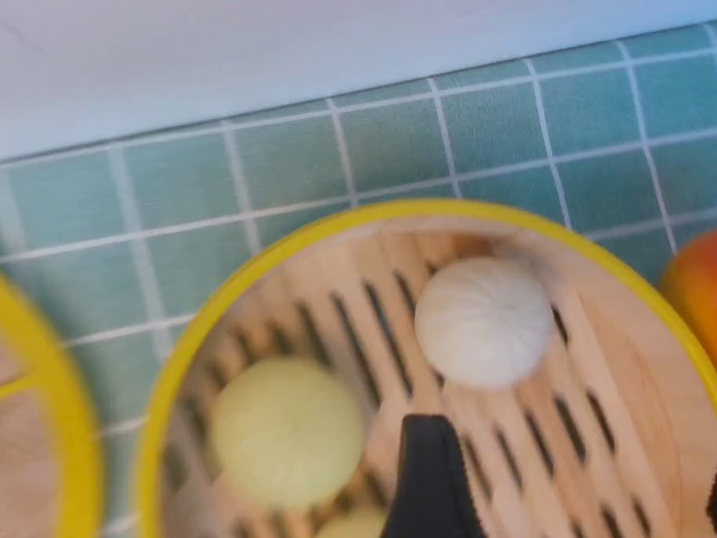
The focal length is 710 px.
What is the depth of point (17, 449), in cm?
26.1
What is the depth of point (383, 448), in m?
0.276
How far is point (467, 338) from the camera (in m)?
0.253
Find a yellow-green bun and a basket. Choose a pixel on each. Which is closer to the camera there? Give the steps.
Yellow-green bun: at (287, 434), depth ≈ 23.6 cm
Basket: at (591, 445), depth ≈ 28.9 cm
Compare the depths: 23.6 < 28.9
Closer to the camera: yellow-green bun
